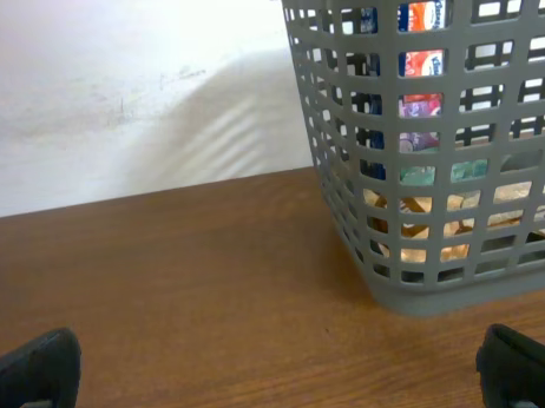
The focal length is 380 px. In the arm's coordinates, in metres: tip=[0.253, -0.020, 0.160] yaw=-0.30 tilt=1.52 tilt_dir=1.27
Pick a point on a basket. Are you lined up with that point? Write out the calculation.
Basket: pixel (412, 87)
Spot straight below the gripper: below the picture
Gap right in the picture ≈ 0.067 m
Gap up in the picture ≈ 0.143 m
Picture right, in the arm's axes = (cos(yaw), sin(yaw)) = (cos(-0.30), sin(-0.30)) = (0.955, -0.296)
Picture up, in the arm's axes = (-sin(yaw), cos(yaw)) = (0.296, 0.955)
Move = gap right × picture right + gap up × picture up = 0.067 × (0.955, -0.296) + 0.143 × (0.296, 0.955) = (0.106, 0.117) m
Target = tip + move = (0.253, -0.020) + (0.106, 0.117) = (0.359, 0.097) m
Distance to move = √(0.106² + 0.117²) = 0.158 m
Lined up (within 0.02 m)? 0.158 ≥ 0.02, so no
